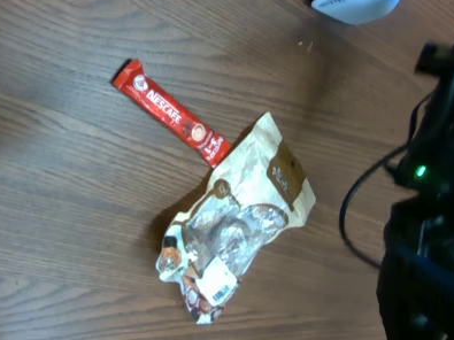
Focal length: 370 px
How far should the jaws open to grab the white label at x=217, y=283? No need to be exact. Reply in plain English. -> Side to side, the width of the white label at x=217, y=283 is about 4 centimeters.
